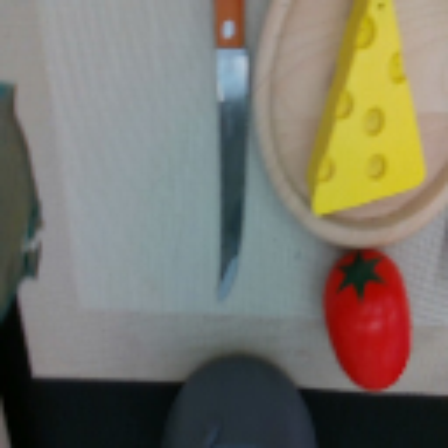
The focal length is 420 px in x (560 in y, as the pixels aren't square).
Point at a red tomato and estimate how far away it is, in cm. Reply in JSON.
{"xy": [369, 316], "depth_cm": 24.9}
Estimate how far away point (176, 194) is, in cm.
25.8
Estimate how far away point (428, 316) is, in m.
0.297
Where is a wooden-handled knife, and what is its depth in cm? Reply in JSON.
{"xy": [229, 159], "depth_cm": 25.3}
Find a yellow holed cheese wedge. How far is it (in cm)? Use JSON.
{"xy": [369, 113], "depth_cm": 22.2}
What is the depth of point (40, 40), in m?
0.229
